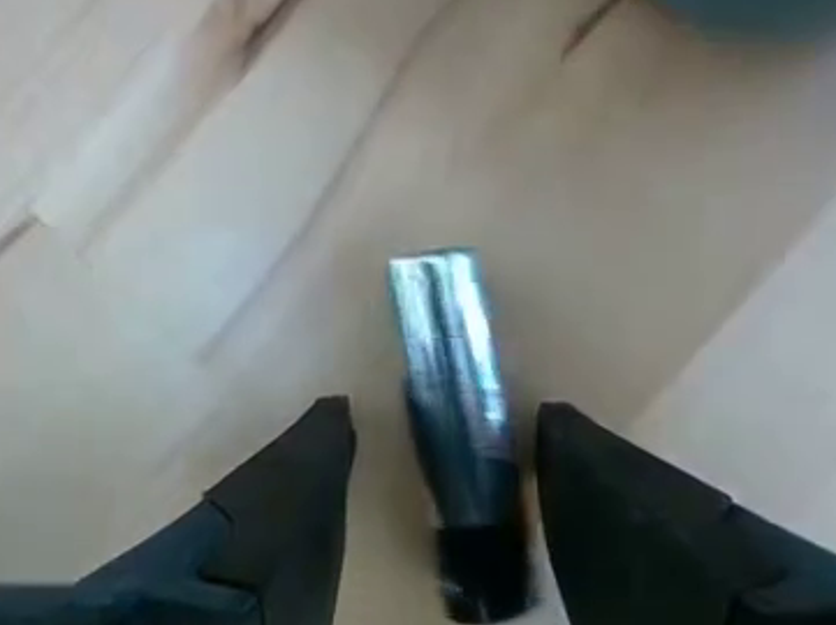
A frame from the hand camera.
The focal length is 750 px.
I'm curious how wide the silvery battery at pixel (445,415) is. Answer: about 1.2 cm
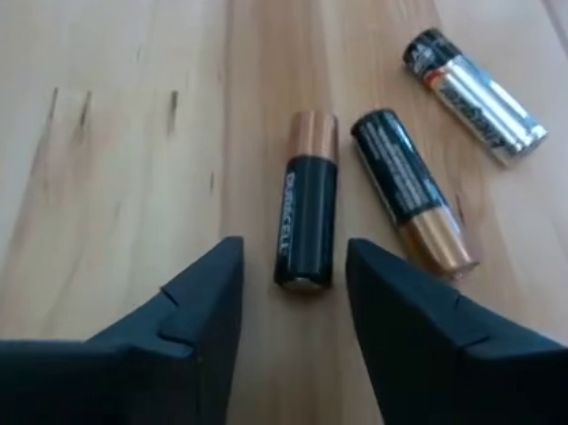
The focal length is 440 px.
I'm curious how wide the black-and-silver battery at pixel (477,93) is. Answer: about 1.5 cm
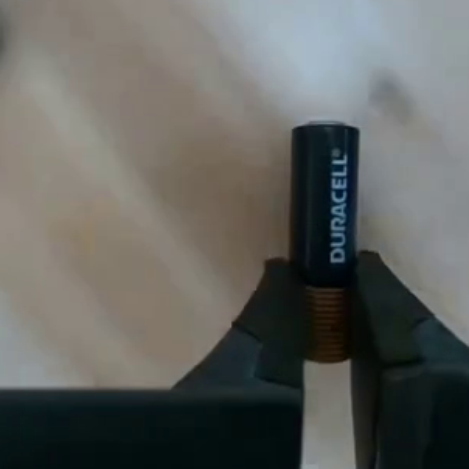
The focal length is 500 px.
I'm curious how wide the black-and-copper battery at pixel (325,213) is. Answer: about 1.3 cm
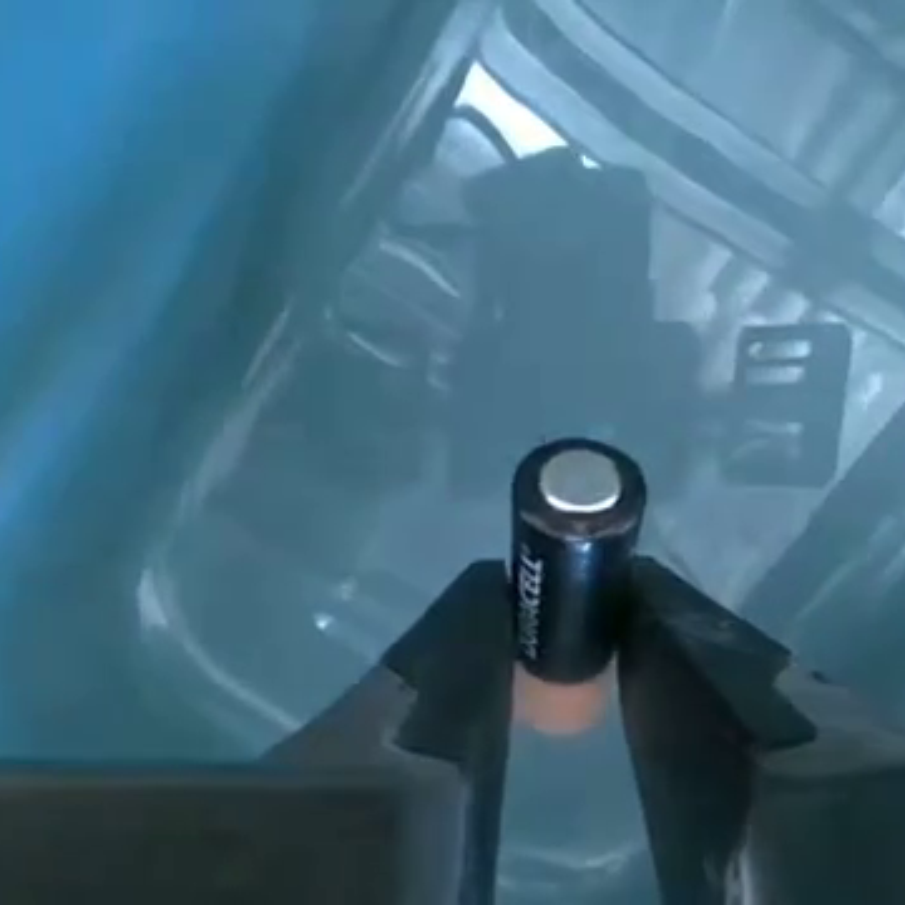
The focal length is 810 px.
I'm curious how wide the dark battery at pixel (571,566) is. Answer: about 1.3 cm
